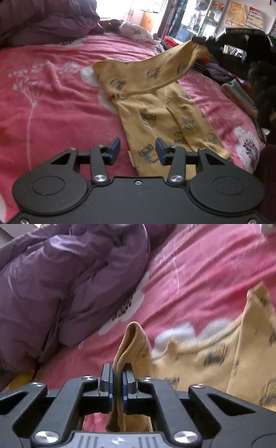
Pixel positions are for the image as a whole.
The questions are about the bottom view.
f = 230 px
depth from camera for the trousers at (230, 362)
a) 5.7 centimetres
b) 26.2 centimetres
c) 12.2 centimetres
b
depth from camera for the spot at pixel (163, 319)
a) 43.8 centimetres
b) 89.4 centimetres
a
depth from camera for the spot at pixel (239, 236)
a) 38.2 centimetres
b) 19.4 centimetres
a
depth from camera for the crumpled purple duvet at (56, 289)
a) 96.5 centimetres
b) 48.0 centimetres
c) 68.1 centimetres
c
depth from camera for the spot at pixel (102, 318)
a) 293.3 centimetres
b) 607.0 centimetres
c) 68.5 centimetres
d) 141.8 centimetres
c
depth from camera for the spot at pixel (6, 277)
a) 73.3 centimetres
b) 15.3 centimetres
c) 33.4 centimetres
a
